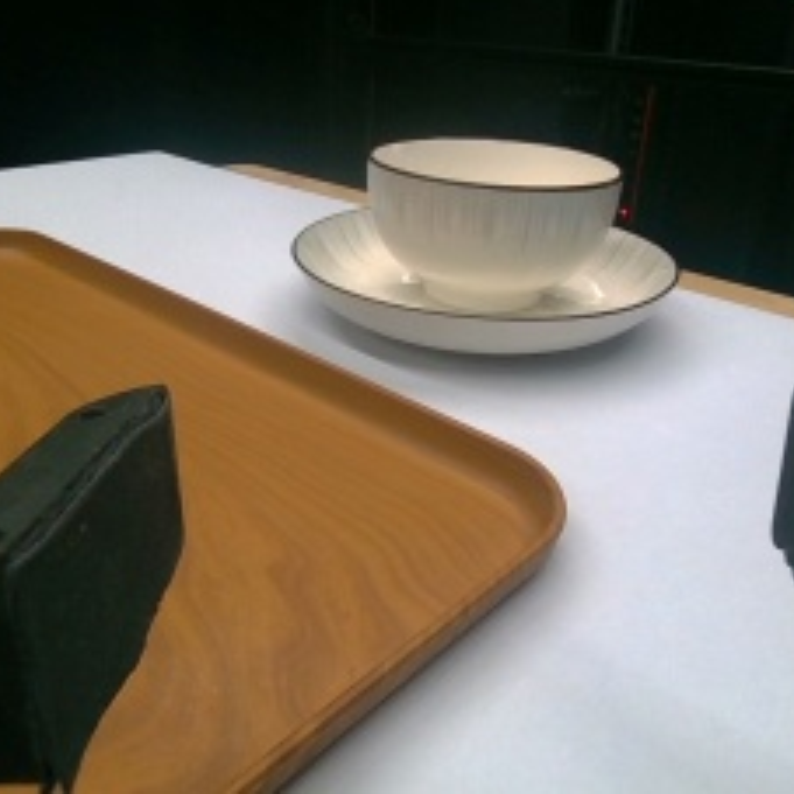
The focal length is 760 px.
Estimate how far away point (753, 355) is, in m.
0.34
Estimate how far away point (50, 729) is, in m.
0.07
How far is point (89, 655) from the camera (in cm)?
7.4
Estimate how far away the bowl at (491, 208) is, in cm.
32.8
